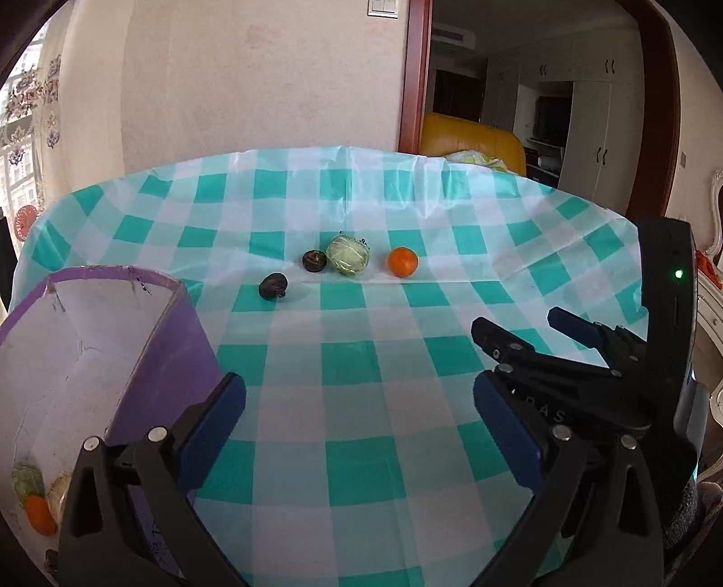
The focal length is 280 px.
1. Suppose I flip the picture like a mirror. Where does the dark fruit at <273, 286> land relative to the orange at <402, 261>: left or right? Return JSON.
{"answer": "right"}
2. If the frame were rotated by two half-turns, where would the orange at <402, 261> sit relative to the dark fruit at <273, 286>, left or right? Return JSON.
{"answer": "right"}
